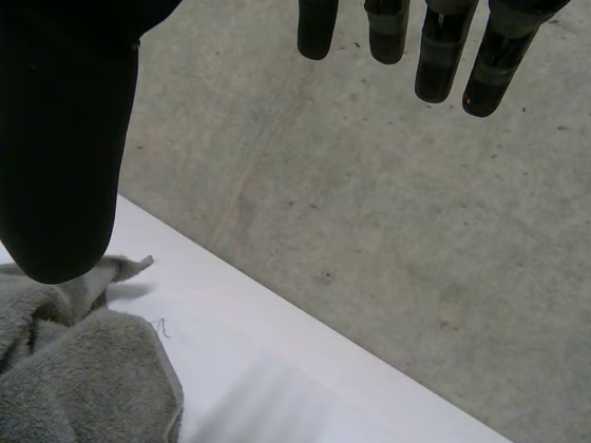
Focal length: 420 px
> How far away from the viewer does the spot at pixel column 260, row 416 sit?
44.4 cm
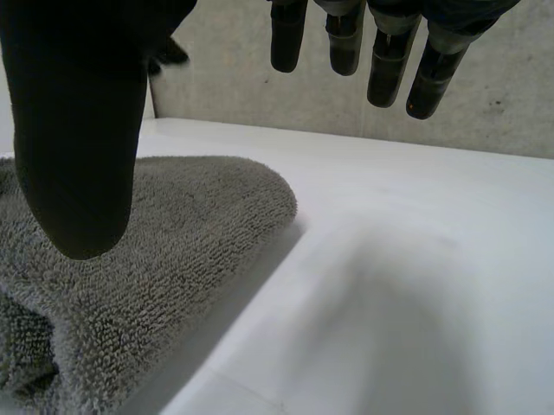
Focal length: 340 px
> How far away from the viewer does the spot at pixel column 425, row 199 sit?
38.7 cm
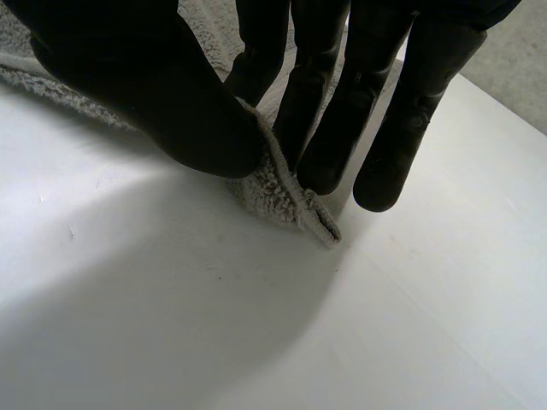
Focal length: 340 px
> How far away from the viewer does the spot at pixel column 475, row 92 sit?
52.5 cm
